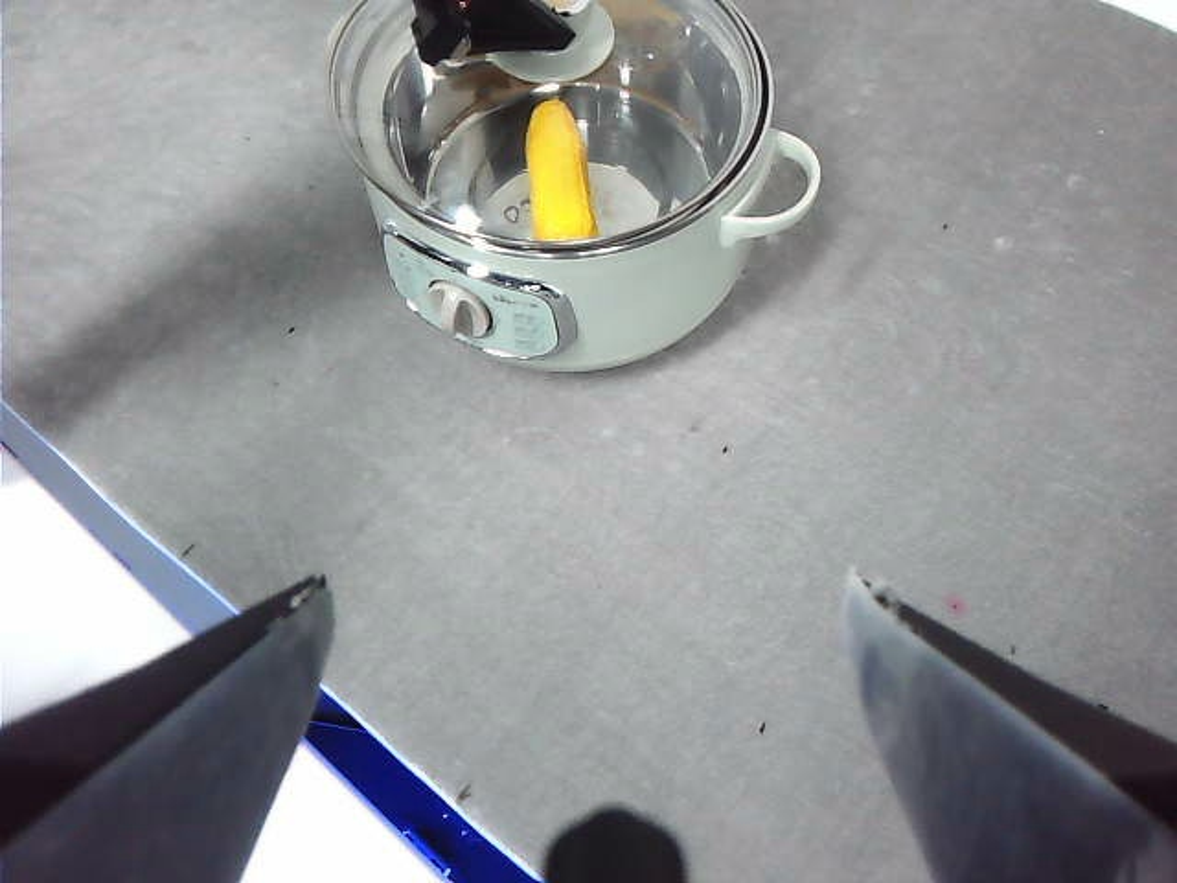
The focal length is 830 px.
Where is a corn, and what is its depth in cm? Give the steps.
Location: (561, 170)
Edges: (529, 171), (587, 167)
Size in pixels = √((587 − 529)² + (171 − 167)²) = 58 px
Physical size ≈ 3.7 cm
Distance from the camera = focal length × physical size ÷ size in pixels = 830 × 3.7 ÷ 58 = 52.9 cm
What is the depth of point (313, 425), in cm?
53.0
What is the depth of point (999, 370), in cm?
54.2
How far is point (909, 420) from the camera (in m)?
0.528
